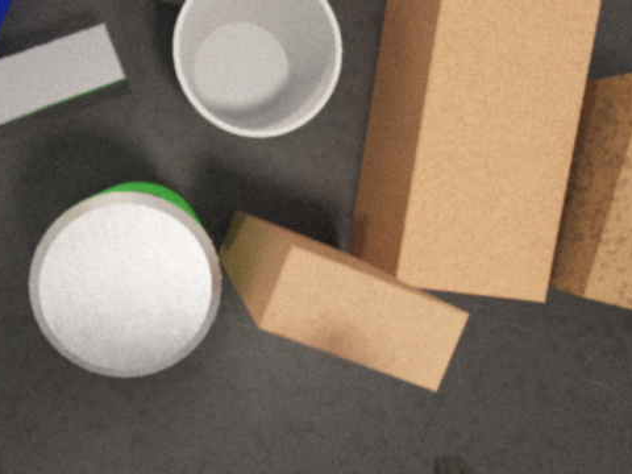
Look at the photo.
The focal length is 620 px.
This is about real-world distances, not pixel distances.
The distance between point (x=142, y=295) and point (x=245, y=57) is 0.164 m.
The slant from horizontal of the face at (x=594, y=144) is 90°.
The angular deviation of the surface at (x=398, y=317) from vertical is 90°.
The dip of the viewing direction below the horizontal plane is 74°.
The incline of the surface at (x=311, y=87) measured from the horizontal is 82°.
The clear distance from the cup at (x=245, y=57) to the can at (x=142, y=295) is 0.037 m.
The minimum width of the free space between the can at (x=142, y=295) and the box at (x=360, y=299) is 0.009 m.
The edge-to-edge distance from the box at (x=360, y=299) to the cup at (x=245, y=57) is 0.037 m.
